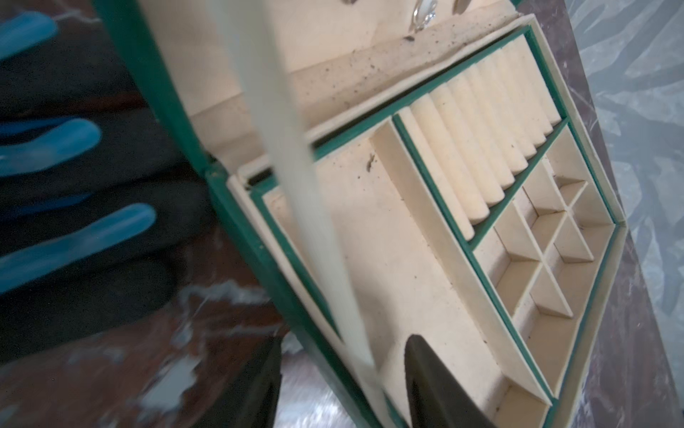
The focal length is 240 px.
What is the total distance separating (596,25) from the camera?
406 millimetres

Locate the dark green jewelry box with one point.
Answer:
(237, 230)

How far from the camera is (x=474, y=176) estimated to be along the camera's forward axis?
12.3 centimetres

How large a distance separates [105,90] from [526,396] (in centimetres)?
22.1

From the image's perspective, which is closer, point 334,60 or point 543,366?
point 334,60

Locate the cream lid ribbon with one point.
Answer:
(296,167)

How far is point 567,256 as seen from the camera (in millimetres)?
172

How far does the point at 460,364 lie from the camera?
114 mm

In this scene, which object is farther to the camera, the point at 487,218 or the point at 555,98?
the point at 555,98

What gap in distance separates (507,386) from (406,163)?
0.123 m

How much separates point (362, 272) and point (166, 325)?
8.4 cm

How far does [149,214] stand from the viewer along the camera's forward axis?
0.271 feet

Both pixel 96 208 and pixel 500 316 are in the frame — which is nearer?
pixel 96 208

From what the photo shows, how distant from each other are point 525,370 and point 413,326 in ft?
0.207

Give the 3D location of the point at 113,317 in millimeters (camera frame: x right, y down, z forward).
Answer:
(-80, 34, 84)

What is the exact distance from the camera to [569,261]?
173mm

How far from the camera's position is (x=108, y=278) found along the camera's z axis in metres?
0.083

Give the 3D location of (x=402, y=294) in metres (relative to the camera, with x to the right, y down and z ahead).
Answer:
(0.027, 0.033, 0.105)

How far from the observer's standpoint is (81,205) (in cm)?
8.0
